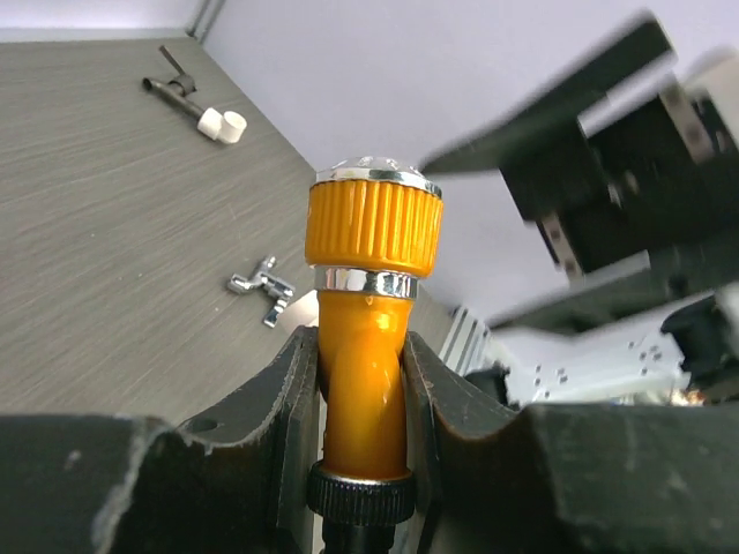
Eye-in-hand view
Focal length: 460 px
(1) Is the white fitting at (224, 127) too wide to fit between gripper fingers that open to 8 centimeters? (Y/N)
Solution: N
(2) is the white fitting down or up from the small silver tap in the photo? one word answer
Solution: up
